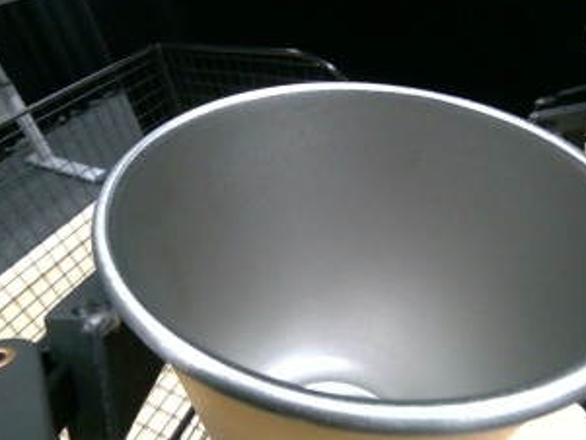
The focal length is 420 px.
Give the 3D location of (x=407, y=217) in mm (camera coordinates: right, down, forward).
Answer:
(27, -1, 98)

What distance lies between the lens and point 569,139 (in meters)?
0.362

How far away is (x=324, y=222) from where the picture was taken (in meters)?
0.105

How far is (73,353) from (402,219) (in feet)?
0.234

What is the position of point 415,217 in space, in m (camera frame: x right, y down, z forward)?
(0.028, -0.001, 0.097)

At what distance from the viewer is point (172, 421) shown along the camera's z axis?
11.07 inches

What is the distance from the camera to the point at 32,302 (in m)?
0.378

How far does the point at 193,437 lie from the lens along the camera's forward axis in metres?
0.271

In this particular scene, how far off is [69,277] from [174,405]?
0.184 m

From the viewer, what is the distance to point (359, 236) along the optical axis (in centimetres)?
10.9

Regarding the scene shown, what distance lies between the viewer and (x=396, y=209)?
3.87 inches

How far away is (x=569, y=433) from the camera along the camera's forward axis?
0.240 m

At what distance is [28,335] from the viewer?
0.353 meters

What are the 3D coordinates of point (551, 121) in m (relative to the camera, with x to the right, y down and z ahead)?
(0.224, -0.085, 0.355)
